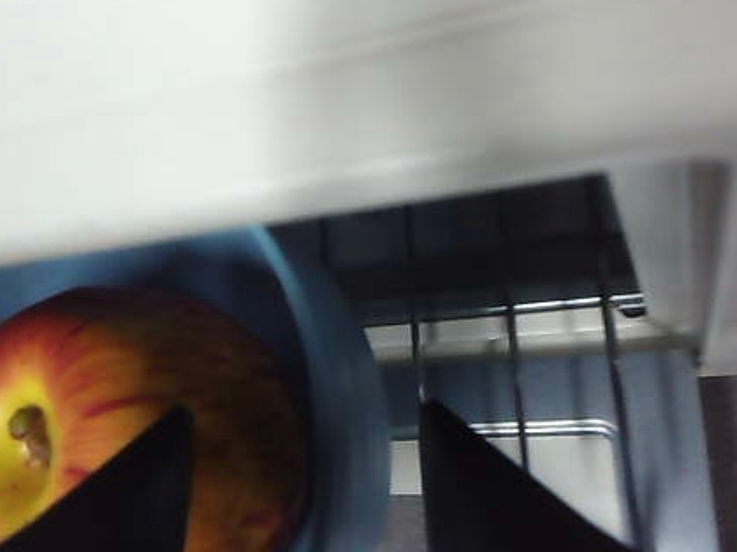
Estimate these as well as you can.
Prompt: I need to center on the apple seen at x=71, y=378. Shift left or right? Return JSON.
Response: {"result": "left"}

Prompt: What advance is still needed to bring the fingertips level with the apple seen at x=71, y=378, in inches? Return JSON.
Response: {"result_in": 0.5}

